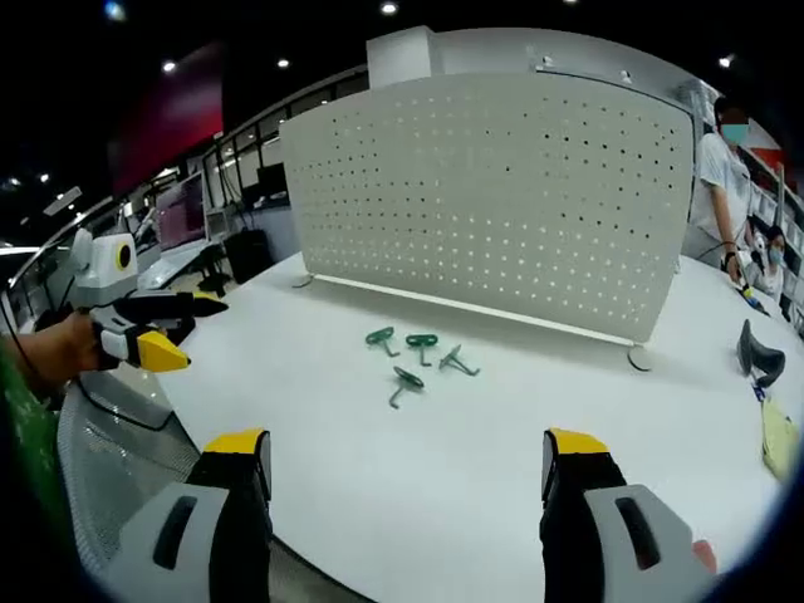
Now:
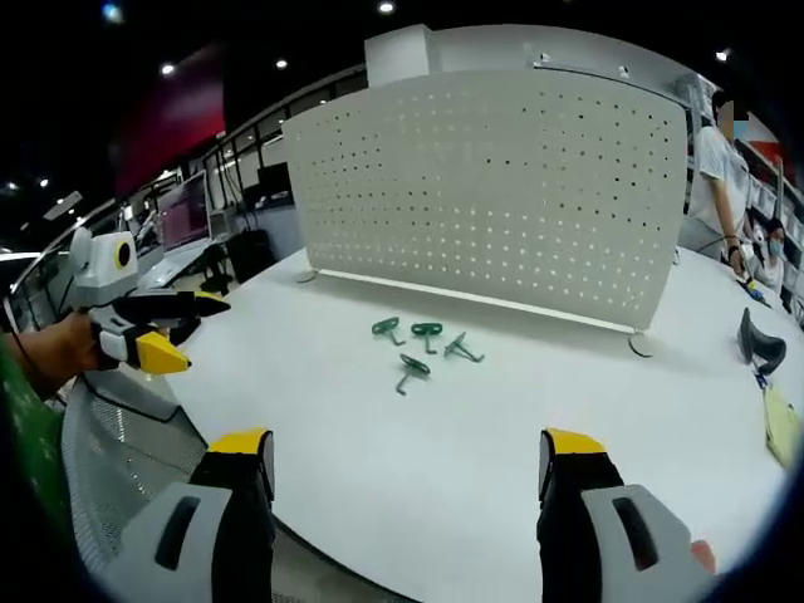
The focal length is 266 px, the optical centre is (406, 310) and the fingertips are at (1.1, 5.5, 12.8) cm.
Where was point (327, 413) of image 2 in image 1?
[320, 423]
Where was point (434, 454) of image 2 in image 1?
[427, 468]
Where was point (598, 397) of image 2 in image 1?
[595, 412]
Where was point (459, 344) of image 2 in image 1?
[454, 357]
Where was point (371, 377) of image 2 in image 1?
[366, 387]
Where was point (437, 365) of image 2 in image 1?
[431, 378]
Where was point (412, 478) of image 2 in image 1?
[406, 491]
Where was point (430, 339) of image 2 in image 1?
[425, 351]
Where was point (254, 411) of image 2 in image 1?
[250, 414]
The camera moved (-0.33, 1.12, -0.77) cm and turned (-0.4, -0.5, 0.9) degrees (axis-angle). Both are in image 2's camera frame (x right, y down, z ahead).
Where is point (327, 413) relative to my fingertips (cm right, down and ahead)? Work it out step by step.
Same point in image 1: (320, 423)
Lens distortion: too large to triangulate
Estimated depth ≈ 27.6 cm
Right of the camera ≈ -9.0 cm
Down from the camera ≈ 11.8 cm
From the fingertips = (right, down, depth) - fingertips = (-9.0, 11.8, 27.6) - (1.1, 5.5, 12.8) = (-10.1, 6.3, 14.8) cm
Between the fingers? no
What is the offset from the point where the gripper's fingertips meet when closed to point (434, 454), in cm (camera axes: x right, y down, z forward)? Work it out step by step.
Same point in image 1: (427, 468)
Lens distortion: too large to triangulate
Estimated depth ≈ 22.6 cm
Right of the camera ≈ 2.6 cm
Down from the camera ≈ 13.7 cm
From the fingertips = (right, down, depth) - fingertips = (2.6, 13.7, 22.6) - (1.1, 5.5, 12.8) = (1.5, 8.2, 9.8) cm
Between the fingers? no
